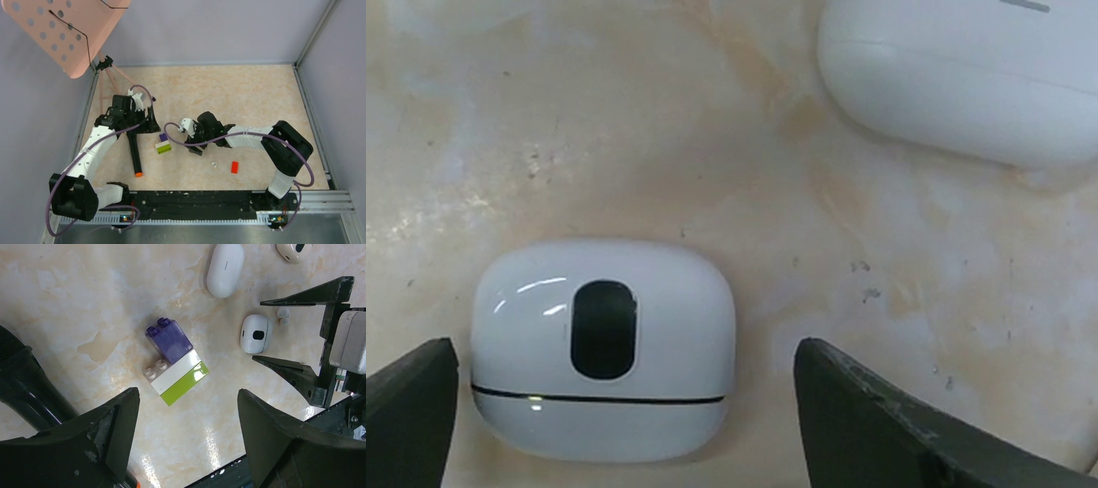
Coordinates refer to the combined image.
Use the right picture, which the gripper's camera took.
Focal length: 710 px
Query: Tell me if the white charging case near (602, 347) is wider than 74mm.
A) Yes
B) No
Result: B
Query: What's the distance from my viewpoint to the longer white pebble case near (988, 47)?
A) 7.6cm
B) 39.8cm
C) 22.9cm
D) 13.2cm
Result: D
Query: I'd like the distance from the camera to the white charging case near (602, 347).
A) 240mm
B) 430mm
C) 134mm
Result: C
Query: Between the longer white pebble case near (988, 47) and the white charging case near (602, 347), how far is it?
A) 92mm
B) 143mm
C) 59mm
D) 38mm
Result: A
